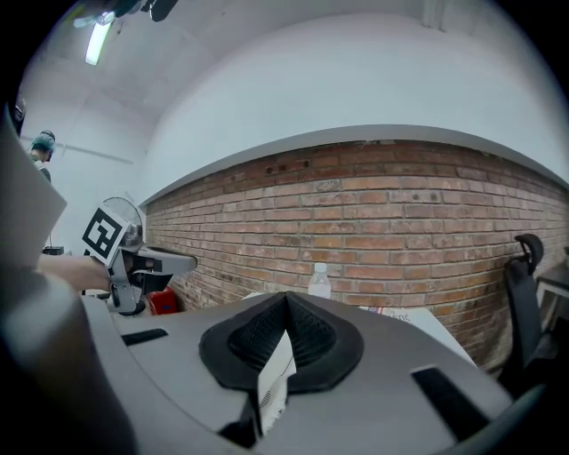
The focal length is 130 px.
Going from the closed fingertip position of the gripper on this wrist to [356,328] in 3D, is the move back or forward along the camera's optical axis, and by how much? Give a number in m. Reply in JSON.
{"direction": "back", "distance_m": 0.051}

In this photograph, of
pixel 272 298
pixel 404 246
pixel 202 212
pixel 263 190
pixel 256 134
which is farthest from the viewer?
pixel 202 212

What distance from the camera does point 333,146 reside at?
0.532 metres

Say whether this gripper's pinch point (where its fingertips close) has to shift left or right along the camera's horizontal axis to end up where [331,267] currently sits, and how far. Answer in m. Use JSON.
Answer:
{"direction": "right", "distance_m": 0.192}

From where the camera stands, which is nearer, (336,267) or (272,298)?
(272,298)

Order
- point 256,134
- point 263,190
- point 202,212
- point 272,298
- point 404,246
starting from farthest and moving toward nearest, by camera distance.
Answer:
1. point 202,212
2. point 263,190
3. point 256,134
4. point 404,246
5. point 272,298

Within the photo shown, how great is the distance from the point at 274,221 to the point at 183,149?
89.2cm

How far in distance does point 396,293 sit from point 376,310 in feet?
0.402

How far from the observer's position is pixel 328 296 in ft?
1.086

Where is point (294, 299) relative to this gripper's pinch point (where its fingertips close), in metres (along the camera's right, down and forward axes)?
(0.014, 0.002, -0.012)

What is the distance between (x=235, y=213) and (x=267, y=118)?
51.3cm

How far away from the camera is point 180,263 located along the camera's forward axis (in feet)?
0.594

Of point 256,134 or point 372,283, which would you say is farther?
point 256,134

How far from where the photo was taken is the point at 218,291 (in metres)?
0.780

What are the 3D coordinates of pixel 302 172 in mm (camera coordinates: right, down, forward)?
(78, -246, 587)

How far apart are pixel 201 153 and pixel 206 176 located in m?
0.224

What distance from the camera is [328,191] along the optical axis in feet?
1.775

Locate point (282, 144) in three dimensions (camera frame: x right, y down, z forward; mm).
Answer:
(-15, -347, 515)

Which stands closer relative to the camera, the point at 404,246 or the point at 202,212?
the point at 404,246

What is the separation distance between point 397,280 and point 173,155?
1619mm

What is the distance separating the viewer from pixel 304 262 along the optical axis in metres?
0.568

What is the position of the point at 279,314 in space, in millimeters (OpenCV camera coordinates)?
(-5, 68, 94)

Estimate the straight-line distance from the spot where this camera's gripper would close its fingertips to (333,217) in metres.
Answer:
0.477

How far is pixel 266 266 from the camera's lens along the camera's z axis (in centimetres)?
64.1

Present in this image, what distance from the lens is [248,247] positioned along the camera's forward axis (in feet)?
2.259

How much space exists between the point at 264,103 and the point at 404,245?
871 millimetres

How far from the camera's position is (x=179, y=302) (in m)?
1.045
